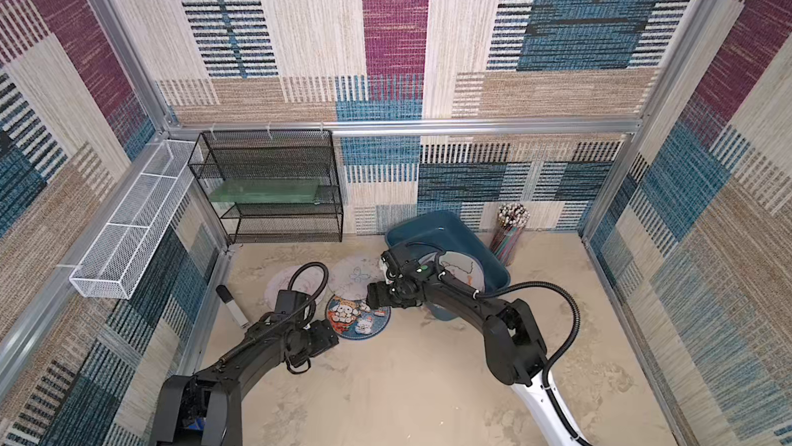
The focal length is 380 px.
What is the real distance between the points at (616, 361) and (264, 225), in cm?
107.3
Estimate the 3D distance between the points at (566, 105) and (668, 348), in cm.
64.6
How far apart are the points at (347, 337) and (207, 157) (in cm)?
57.8
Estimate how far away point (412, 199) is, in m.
1.171
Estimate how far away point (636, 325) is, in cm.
104.1
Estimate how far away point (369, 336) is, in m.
1.010
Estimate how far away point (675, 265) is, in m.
0.892
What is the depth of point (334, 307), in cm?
106.4
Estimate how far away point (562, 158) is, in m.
1.065
